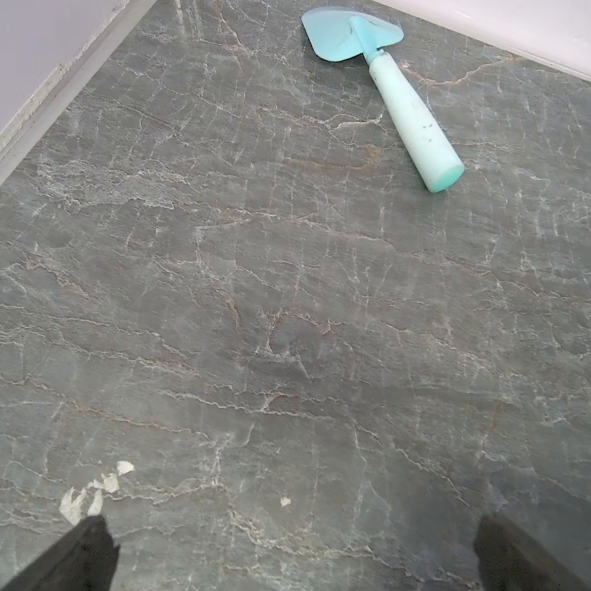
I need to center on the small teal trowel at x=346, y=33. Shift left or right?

The small teal trowel at x=346, y=33 lies to the gripper's right.

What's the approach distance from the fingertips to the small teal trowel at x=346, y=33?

Along the gripper's pointing direction, the small teal trowel at x=346, y=33 lies ahead of the fingertips by 28.6 centimeters.

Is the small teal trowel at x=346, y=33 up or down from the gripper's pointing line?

To aim directly at the small teal trowel at x=346, y=33, the end effector must shift, in its own frame, up.

